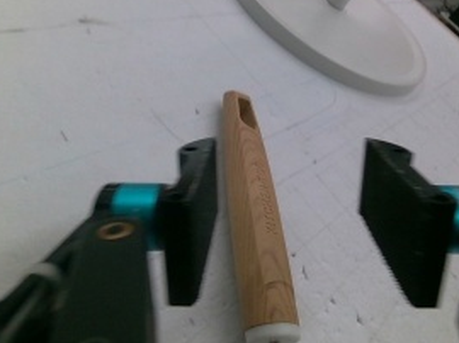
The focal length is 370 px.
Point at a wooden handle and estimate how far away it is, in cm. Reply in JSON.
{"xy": [264, 275], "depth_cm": 13.0}
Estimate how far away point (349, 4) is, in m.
0.36
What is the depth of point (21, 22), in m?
0.17
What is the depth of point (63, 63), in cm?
17.2
